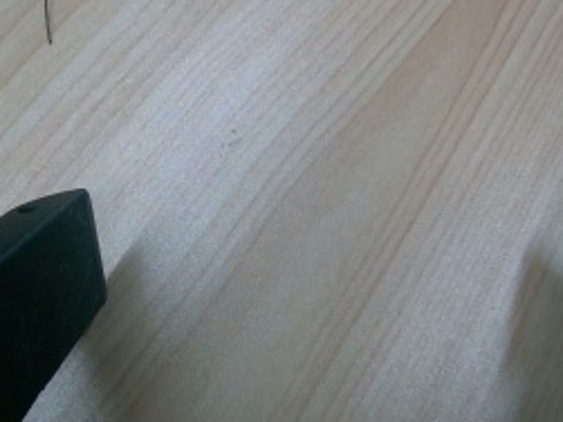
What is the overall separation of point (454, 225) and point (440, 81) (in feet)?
0.12

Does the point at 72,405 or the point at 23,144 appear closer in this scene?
the point at 72,405

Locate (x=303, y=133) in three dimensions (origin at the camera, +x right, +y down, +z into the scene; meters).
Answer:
(0.005, -0.017, 0.109)

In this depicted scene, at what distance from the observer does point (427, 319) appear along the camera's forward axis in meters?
0.09

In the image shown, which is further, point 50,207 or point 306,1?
point 306,1

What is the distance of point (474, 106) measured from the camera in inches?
4.35

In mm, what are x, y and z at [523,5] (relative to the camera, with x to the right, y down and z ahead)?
(63, -53, 123)

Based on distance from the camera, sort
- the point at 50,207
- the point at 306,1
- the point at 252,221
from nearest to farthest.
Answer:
1. the point at 50,207
2. the point at 252,221
3. the point at 306,1

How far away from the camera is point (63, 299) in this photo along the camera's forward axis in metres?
0.07

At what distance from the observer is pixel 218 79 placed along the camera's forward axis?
11.5 cm

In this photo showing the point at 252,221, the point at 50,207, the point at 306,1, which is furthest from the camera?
the point at 306,1

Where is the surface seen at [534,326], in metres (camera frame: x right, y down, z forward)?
(0.048, 0.022, 0.090)

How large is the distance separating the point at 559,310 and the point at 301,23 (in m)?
0.09

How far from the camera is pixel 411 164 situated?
0.10 m

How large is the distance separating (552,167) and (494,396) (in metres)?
0.05

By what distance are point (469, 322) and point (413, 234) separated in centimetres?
2.0

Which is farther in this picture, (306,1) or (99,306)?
(306,1)

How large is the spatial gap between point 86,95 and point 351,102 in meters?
0.06

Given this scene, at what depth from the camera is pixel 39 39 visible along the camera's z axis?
12.2 cm

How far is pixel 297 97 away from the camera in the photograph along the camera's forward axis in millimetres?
113

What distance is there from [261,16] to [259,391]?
0.09 m

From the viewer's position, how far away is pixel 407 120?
0.11 m

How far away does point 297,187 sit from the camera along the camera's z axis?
103 mm
